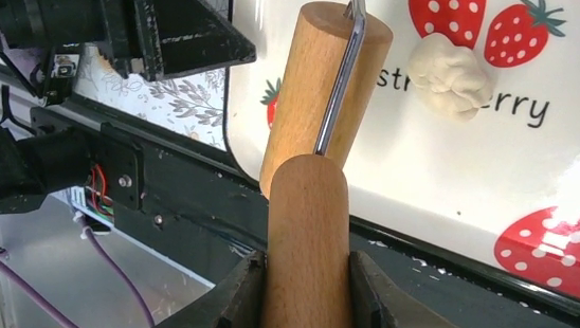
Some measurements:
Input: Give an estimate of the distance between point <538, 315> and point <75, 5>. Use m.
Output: Approximately 0.345 meters.
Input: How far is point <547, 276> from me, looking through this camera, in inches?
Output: Approximately 10.8 inches.
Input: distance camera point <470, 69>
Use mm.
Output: Approximately 258 millimeters.
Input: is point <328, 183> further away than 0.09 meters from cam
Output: Yes.
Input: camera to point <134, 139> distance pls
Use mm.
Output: Approximately 484 millimeters.
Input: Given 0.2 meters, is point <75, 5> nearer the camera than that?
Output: No.
